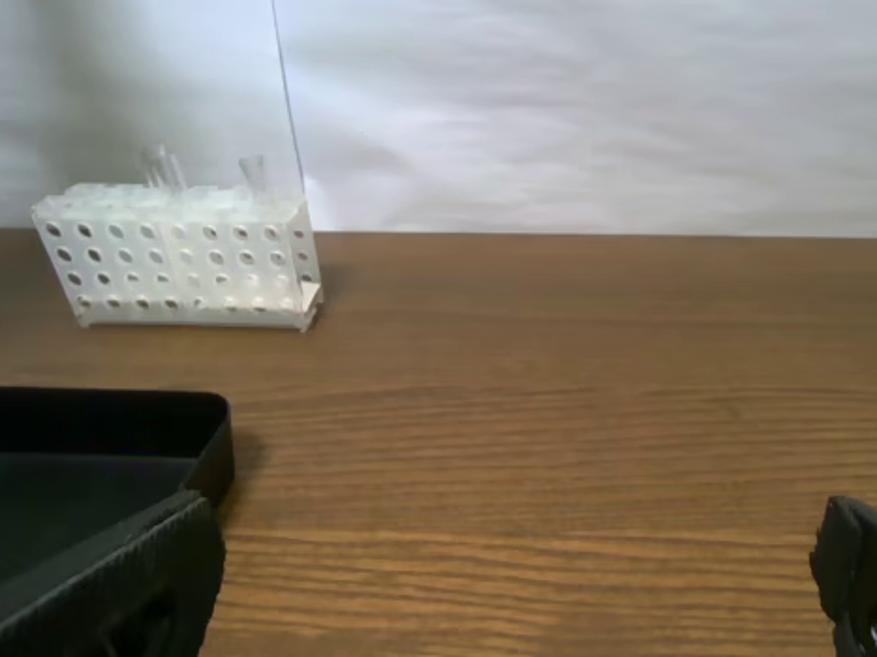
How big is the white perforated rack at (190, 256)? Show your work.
True span ≈ 18.7 cm
Opposite edges: (49, 254), (315, 258)
Apparent span = √((315 − 49)² + (258 − 254)²) = 266 px
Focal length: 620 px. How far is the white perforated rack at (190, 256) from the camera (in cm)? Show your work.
Depth = focal length × true span / apparent span = 620 × 18.7 / 266 = 43.6 cm
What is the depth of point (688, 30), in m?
0.525
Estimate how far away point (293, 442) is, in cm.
36.2
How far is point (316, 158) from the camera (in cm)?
58.7
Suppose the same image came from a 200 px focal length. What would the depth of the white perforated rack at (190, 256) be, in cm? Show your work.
Depth = focal length × true span / apparent span = 200 × 18.7 / 266 = 14.1 cm
